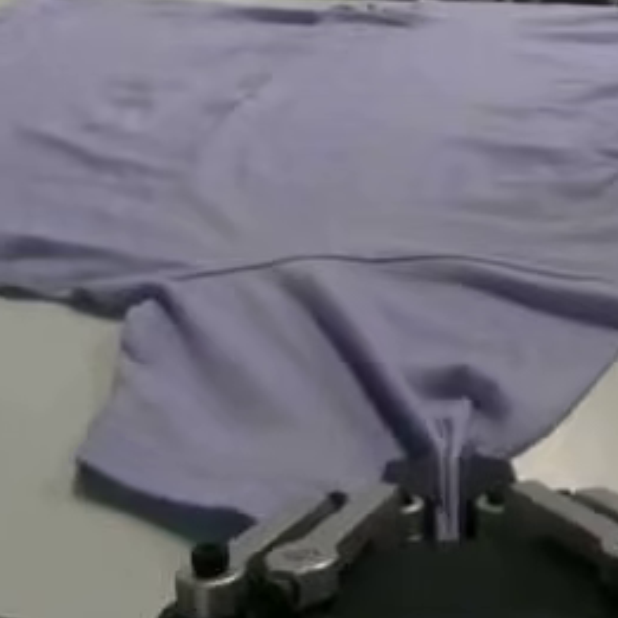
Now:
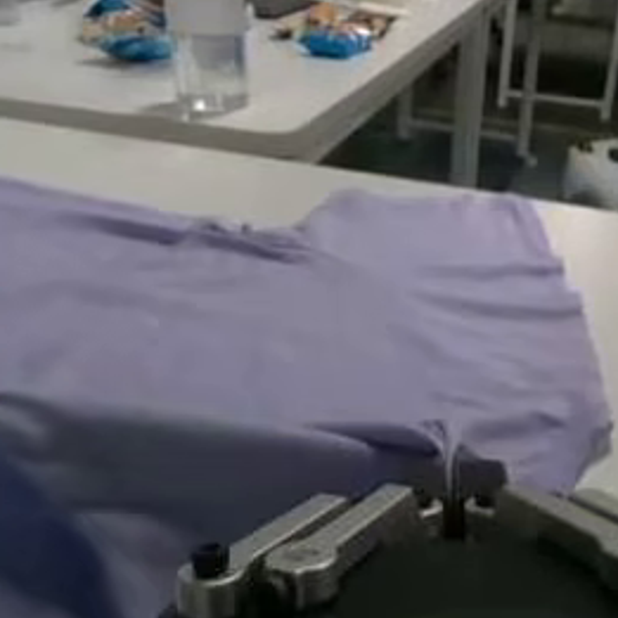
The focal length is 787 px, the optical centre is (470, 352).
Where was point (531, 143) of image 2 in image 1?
hidden
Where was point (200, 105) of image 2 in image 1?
out of view
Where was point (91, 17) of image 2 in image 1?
out of view
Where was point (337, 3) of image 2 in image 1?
out of view
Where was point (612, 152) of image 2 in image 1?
out of view
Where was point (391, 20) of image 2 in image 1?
out of view
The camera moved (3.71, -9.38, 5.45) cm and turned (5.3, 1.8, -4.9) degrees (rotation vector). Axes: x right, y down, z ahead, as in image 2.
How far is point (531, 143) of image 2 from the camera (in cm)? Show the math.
Same point in image 1: hidden, so can't triangulate
Depth ≈ 332.2 cm
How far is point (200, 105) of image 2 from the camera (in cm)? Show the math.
Same point in image 1: out of view, so can't triangulate
Depth ≈ 73.1 cm
